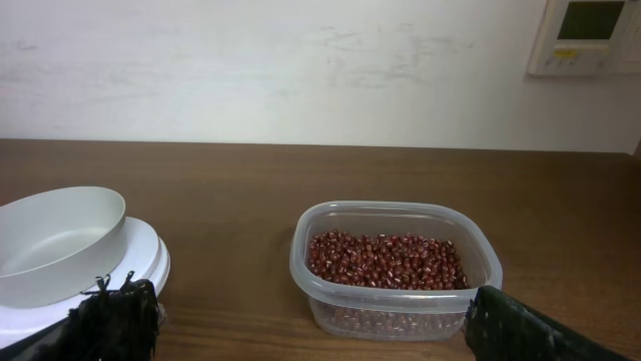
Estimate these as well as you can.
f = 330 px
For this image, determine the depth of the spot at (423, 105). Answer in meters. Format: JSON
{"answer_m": 0.58}
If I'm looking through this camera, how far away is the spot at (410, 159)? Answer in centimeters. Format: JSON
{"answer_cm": 58}
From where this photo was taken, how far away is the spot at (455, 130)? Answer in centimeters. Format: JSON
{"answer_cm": 60}
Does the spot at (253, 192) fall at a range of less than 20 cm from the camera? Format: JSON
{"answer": false}
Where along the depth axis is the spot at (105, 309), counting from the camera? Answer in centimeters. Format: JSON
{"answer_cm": 7}
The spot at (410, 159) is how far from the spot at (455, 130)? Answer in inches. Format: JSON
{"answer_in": 4}
